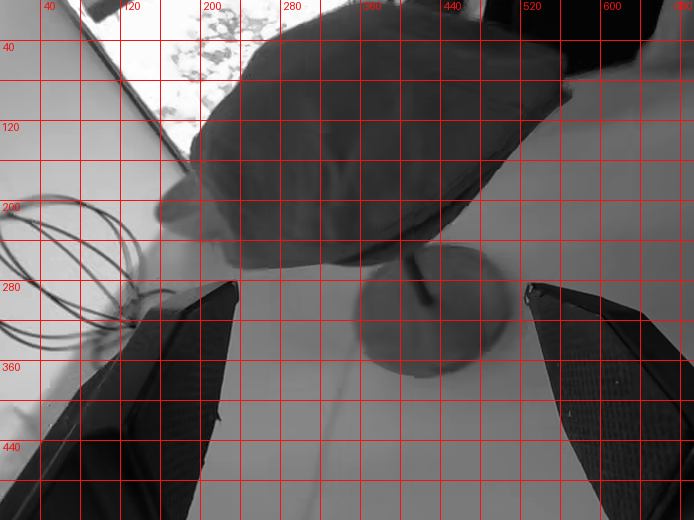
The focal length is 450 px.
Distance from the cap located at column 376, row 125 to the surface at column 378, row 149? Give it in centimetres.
1.1

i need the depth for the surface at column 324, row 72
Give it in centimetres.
20.7

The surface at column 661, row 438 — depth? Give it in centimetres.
6.2

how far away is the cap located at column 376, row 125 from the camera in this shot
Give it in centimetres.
19.3

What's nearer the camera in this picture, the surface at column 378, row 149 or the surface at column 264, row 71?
surface at column 378, row 149

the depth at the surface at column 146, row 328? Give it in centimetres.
7.1

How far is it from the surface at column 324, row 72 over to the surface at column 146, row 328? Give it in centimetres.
16.8

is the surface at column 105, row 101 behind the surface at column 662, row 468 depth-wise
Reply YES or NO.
YES

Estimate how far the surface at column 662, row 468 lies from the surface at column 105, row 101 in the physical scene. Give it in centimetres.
94.8

